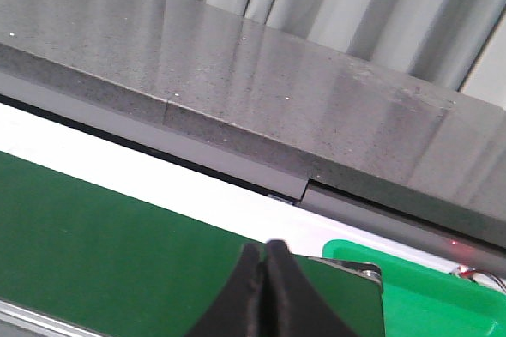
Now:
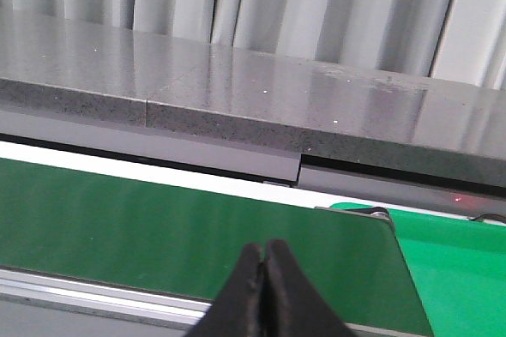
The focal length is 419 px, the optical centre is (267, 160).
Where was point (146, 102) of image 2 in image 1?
[166, 102]
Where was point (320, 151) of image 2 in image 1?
[328, 179]
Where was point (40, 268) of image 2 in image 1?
[42, 303]
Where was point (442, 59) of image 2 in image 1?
[477, 76]
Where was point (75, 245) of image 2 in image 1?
[77, 278]
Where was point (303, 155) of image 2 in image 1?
[311, 180]
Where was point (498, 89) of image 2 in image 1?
out of view
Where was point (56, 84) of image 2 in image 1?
[81, 67]
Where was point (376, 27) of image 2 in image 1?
[416, 31]
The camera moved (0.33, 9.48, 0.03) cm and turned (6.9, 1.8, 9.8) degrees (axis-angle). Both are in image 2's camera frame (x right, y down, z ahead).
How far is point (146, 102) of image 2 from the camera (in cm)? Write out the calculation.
Same point in image 1: (166, 102)
Lens distortion: small
Without the rotation = (166, 102) rotated by (-6.9, -1.8, -9.8) degrees = (149, 171)
Disparity in y = 171 - 102 = 69 px
Pixels from centre = 171 - 160 = 11 px
Depth = (focal length * move down - pixels from centre * move ahead) / disparity = (419 * 9.48 - 11 * 0.03) / 69 = (3972.12 - 0.33) / 69 = 3971.79 / 69 = 57.6 cm
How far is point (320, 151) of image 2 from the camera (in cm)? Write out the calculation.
Same point in image 1: (328, 179)
Lens distortion: small
Without the rotation = (328, 179) rotated by (-6.9, -1.8, -9.8) degrees = (322, 220)
Disparity in y = 220 - 151 = 69 px
Pixels from centre = 220 - 160 = 60 px
Depth = (focal length * move down - pixels from centre * move ahead) / disparity = (419 * 9.48 - 60 * 0.03) / 69 = (3972.12 - 1.8) / 69 = 3970.32 / 69 = 57.5 cm
